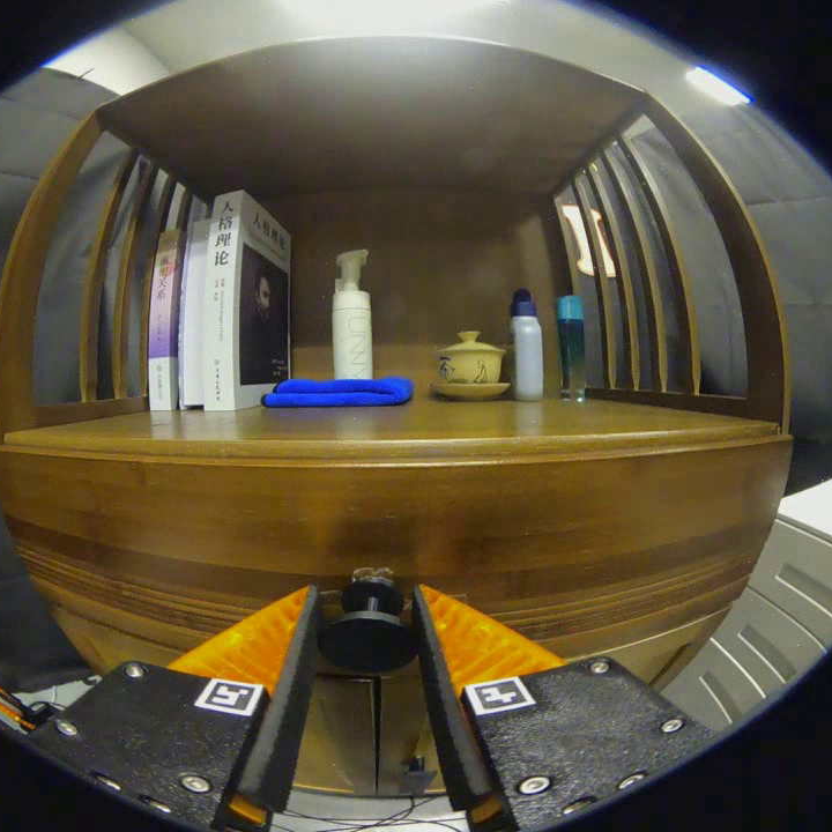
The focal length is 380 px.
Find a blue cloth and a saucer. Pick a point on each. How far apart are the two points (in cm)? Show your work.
Blue cloth: pixel (299, 391), depth: about 36.3 cm
Saucer: pixel (463, 391), depth: about 38.2 cm
Difference across the image: about 16.6 cm
Depth difference = 38.2 - 36.3 = 1.9 cm
Straight-line distance = sqrt(difference across the image^2 + depth difference^2) = sqrt(16.6^2 + 1.9^2) = 16.7 cm
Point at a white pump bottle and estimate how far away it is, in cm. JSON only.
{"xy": [350, 302], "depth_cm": 38.8}
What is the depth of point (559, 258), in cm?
44.8
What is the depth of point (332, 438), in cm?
17.1
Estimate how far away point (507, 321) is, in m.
0.478
